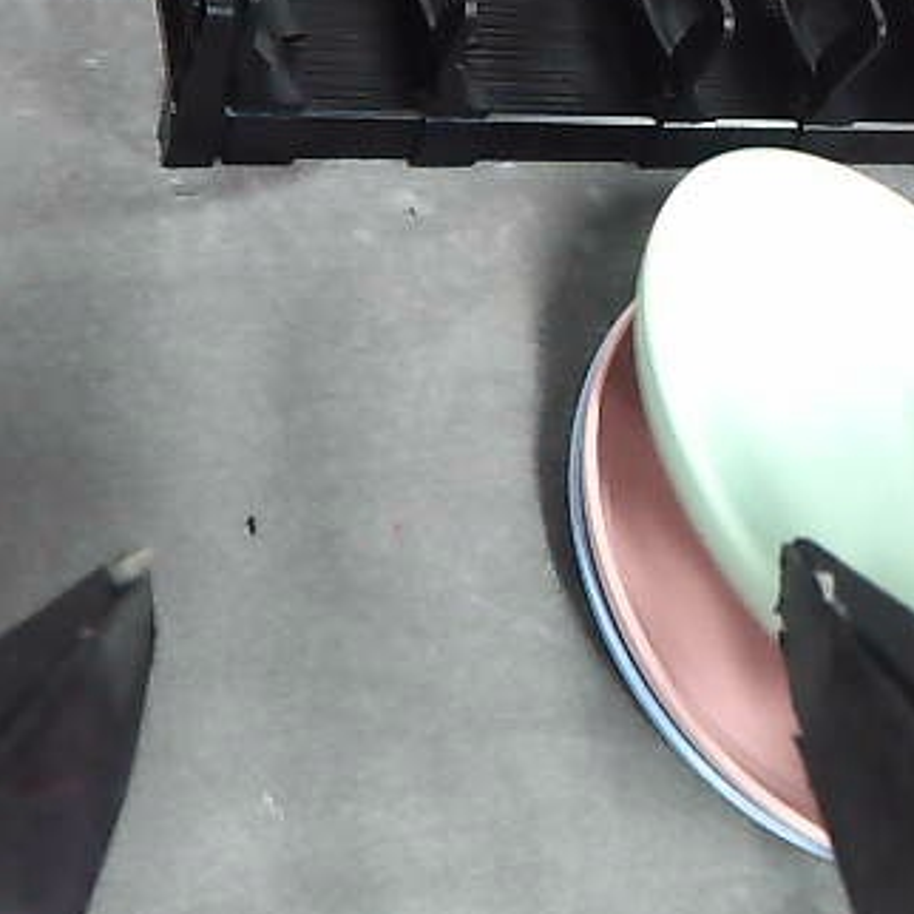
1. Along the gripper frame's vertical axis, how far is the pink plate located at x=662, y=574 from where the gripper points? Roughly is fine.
6 inches down
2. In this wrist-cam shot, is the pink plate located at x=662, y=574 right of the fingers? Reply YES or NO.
YES
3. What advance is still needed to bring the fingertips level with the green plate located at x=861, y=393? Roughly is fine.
10 inches
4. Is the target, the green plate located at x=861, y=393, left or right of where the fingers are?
Right
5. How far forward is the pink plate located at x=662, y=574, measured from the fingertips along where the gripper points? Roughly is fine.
9 inches
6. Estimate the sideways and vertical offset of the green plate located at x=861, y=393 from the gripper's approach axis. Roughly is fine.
5 inches right, 4 inches down
